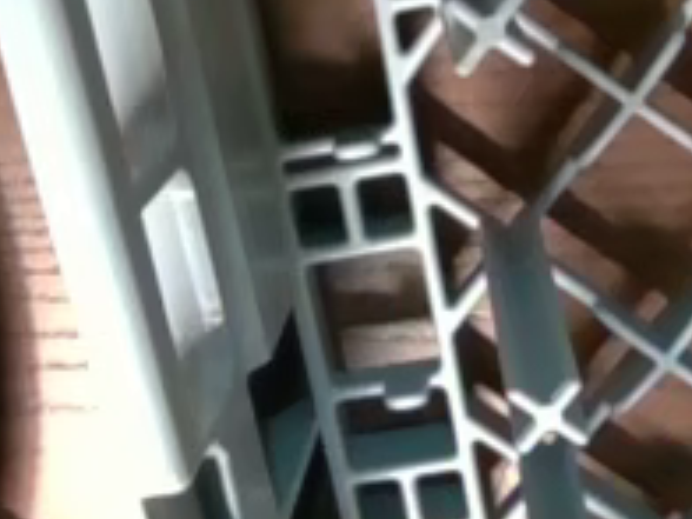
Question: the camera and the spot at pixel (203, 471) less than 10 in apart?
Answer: yes

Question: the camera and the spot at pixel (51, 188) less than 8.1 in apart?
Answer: yes

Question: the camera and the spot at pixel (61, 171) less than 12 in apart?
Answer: yes

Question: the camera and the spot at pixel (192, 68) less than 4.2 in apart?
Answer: no

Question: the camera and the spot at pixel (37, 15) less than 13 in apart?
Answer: yes

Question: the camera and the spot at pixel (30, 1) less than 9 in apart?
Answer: yes

